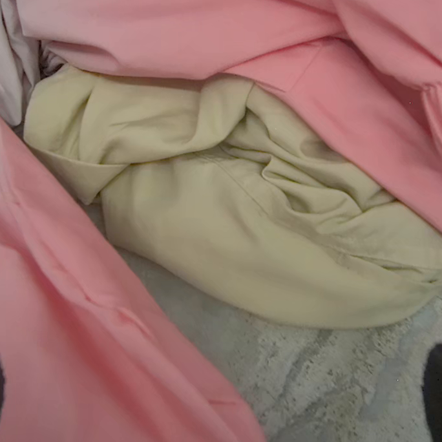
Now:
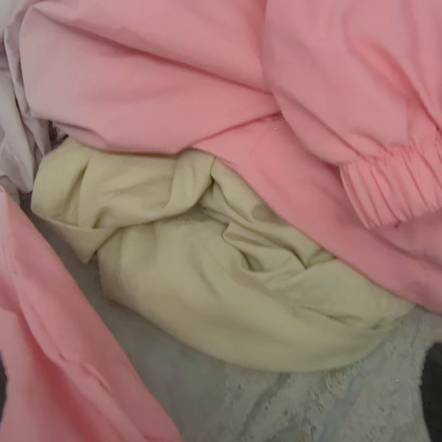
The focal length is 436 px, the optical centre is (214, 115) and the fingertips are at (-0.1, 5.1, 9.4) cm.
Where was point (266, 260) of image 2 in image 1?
[316, 201]
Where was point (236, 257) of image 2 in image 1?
[280, 197]
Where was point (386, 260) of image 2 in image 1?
out of view
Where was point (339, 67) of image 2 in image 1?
out of view
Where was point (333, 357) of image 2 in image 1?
[383, 312]
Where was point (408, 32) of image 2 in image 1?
out of view
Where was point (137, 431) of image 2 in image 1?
[195, 390]
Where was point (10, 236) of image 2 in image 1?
[5, 163]
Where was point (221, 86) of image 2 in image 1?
[264, 3]
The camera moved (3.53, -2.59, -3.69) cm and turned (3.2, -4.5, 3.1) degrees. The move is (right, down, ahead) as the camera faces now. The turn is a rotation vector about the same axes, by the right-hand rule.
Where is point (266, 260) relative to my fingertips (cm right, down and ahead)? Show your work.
Same point in image 1: (316, 201)
Lens distortion: small
Corrected for the turn = (316, 201) rotated by (-3.2, 4.5, -3.1) degrees = (360, 222)
Parallax in x = 360 - 266 = 94 px
Pixels from centre = 360 - 214 = 146 px
Depth = (focal length * move right - pixels from centre * move ahead) / parallax = (436 * 3.53 - 146 * (-3.69)) / 94 = (1539.08 - (-538.74)) / 94 = 2077.82 / 94 = 22.1 cm
Right of the camera ≈ 2.6 cm
Down from the camera ≈ 6.9 cm
From the fingertips = (right, down, depth) - fingertips = (2.6, 6.9, 22.1) - (-0.1, 5.1, 9.4) = (2.7, 1.8, 12.7) cm
Between the fingers? no
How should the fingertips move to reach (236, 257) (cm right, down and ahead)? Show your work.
Same point in image 1: (280, 197)
Lens distortion: small
Corrected for the turn = (280, 197) rotated by (-3.2, 4.5, -3.1) degrees = (322, 219)
Parallax in x = 322 - 236 = 86 px
Pixels from centre = 322 - 214 = 108 px
Depth = (focal length * move right - pixels from centre * move ahead) / parallax = (436 * 3.53 - 108 * (-3.69)) / 86 = (1539.08 - (-398.52)) / 86 = 1937.6 / 86 = 22.5 cm
Right of the camera ≈ 1.1 cm
Down from the camera ≈ 6.9 cm
From the fingertips = (right, down, depth) - fingertips = (1.1, 6.9, 22.5) - (-0.1, 5.1, 9.4) = (1.2, 1.8, 13.1) cm
Between the fingers? no
